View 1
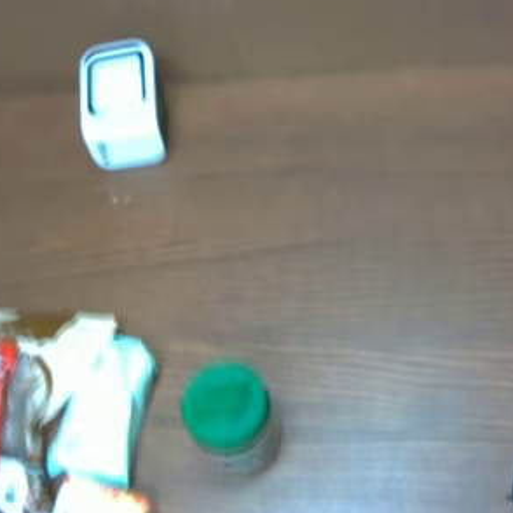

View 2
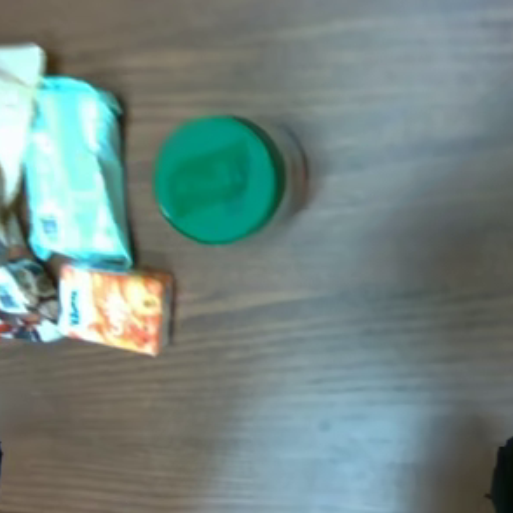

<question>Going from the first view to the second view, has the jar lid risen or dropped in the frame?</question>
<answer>risen</answer>
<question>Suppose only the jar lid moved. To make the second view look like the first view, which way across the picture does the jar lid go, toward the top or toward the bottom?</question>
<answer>toward the bottom</answer>
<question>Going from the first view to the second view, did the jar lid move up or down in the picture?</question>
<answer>up</answer>
